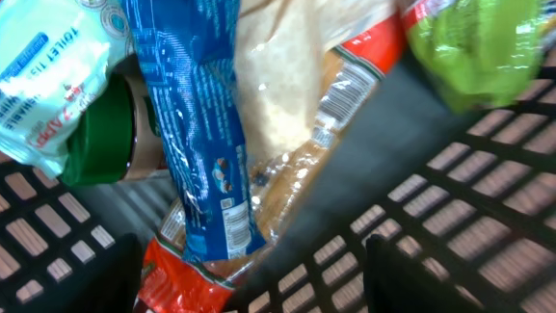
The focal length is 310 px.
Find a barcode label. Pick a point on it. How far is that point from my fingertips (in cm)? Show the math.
Where the fingertips would meet: at (245, 251), depth ≈ 9.5 cm
Barcode label: at (345, 96), depth ≈ 21.4 cm
Forward = object depth - fingertip depth = 21.4 - 9.5 = 11.9 cm
Right of the fingertips ≈ 6.7 cm
Down from the fingertips ≈ -6.4 cm
Total distance = √(forward² + right² + down²) = √(11.9² + 6.7² + (-6.4)²) = 15.1 cm
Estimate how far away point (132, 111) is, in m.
0.164
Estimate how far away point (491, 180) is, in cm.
18.2
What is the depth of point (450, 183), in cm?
20.2
